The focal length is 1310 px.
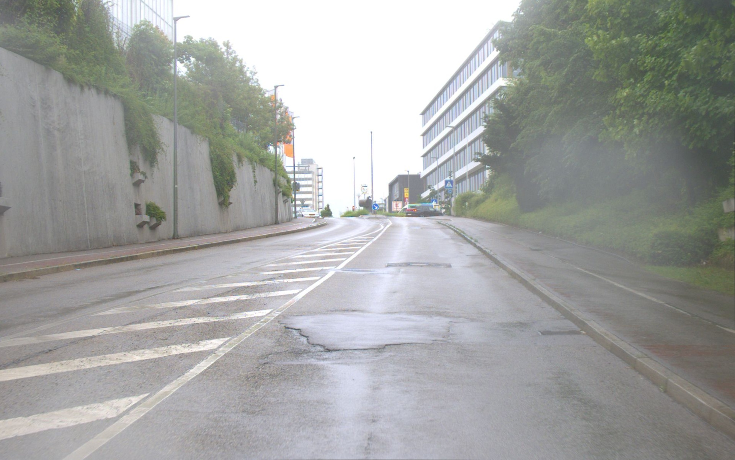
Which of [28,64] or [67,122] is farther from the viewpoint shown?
[67,122]

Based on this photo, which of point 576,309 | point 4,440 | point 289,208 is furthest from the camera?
point 289,208

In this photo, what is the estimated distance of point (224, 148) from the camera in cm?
5698

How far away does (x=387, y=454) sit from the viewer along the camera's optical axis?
801cm

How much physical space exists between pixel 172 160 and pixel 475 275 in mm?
23710

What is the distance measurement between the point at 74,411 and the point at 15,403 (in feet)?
2.48

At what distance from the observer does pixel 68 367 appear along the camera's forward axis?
11.7m

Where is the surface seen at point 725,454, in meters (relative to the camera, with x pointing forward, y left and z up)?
(8.00, -2.20, -1.39)

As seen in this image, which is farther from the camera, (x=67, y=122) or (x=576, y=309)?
(x=67, y=122)

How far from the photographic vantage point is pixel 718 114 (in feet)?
95.4

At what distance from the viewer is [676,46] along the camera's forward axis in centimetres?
3143

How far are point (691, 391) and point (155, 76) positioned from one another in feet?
139

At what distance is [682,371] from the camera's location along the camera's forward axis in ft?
36.1

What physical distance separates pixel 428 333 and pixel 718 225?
48.3ft

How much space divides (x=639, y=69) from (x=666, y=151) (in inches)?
83.8

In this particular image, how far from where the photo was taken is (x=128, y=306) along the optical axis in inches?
719

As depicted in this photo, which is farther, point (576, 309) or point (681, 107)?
point (681, 107)

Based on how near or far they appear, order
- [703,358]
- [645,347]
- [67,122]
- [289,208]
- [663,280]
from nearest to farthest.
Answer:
[703,358]
[645,347]
[663,280]
[67,122]
[289,208]

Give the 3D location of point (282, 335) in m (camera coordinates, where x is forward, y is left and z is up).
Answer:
(14.62, 0.92, -1.22)

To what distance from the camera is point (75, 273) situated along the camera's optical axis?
26.5 meters

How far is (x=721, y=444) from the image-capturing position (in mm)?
8393

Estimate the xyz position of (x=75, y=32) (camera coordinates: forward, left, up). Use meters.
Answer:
(40.41, 8.91, 5.89)

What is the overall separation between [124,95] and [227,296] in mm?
23672
